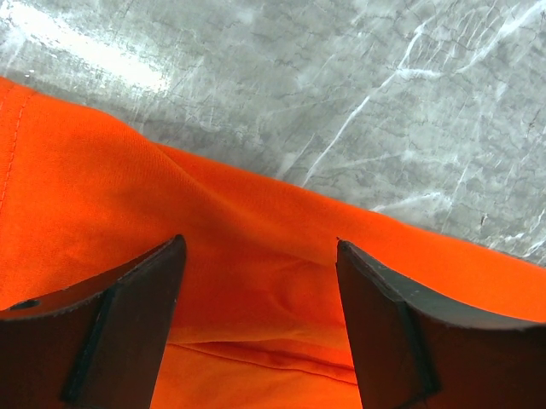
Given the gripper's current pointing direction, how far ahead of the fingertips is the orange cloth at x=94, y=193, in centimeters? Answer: 0.6 cm.
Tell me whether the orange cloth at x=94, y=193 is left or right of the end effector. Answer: Left.
